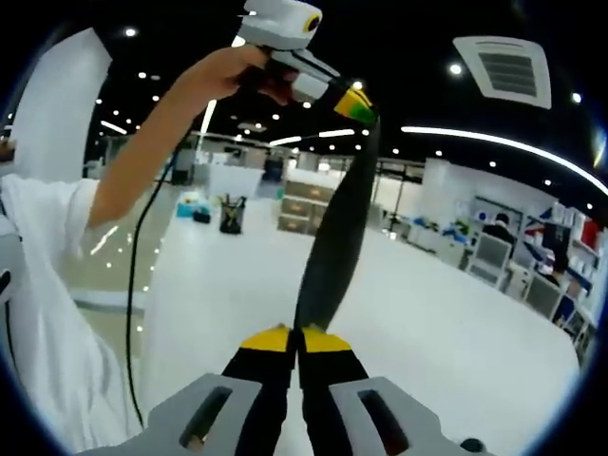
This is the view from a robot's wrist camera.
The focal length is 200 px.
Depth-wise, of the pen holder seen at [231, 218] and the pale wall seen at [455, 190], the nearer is the pen holder.
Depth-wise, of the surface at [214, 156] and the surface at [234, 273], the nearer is the surface at [234, 273].
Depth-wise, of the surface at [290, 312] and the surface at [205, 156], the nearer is the surface at [290, 312].
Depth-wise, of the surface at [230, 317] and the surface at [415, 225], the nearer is the surface at [230, 317].
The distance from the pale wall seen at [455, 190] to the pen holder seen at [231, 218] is 526.2 centimeters.
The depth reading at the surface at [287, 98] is 19.3 centimeters.
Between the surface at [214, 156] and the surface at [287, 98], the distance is 693.5 centimeters.
